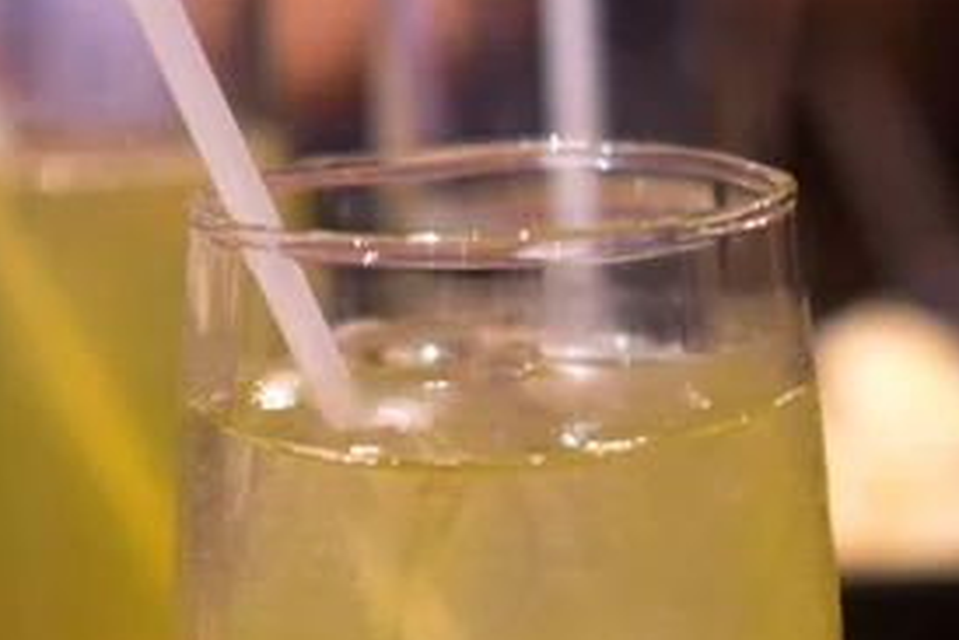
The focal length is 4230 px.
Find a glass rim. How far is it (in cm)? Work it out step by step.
Pixel: (512, 243)
Edges: (190, 222), (792, 194)
Size in pixels = sqrt((792 - 190)^2 + (222 - 194)^2) = 603 px
True size: about 6.7 cm
Depth = focal length * true size / size in pixels = 4230 * 6.7 / 603 = 47.0 cm
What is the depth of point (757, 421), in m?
0.477
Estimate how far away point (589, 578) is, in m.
0.465
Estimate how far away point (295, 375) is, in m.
0.477
